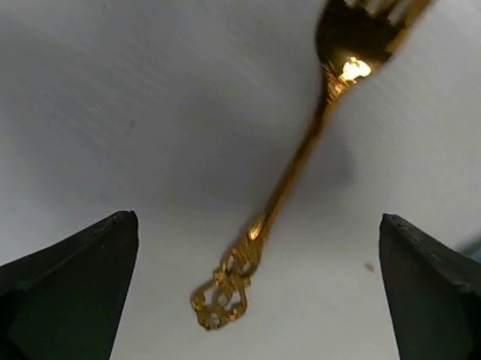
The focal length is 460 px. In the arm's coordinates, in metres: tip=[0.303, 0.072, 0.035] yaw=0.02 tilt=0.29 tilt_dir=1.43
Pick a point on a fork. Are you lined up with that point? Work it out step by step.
Fork: pixel (305, 139)
Where the gripper would land: (255, 184)
Offset right in the picture ≈ 0.017 m
Offset up in the picture ≈ 0.020 m
Picture right, in the arm's axes = (cos(yaw), sin(yaw)) = (cos(0.02), sin(0.02)) = (1.000, 0.020)
Picture up, in the arm's axes = (-sin(yaw), cos(yaw)) = (-0.020, 1.000)
Move = offset right × picture right + offset up × picture up = 0.017 × (1.000, 0.020) + 0.020 × (-0.020, 1.000) = (0.017, 0.020) m
Goal = tip + move = (0.303, 0.072) + (0.017, 0.020) = (0.320, 0.092) m
Distance to move = √(0.017² + 0.020²) = 0.026 m
Lined up (within 0.02 m)? 0.026 ≥ 0.02, so no
